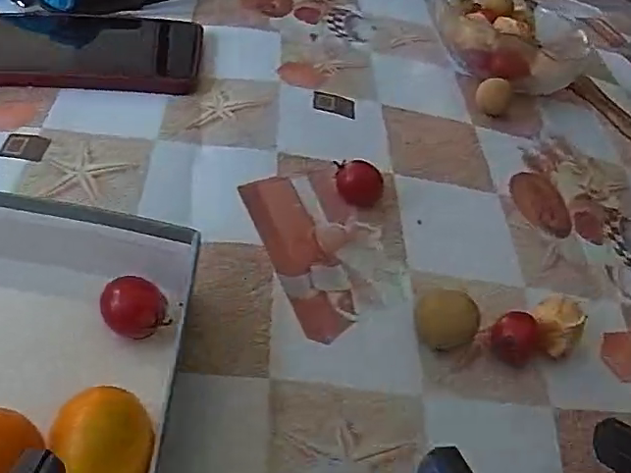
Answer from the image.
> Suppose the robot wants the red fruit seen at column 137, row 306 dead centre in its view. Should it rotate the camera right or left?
Left
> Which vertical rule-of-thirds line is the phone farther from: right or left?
Right
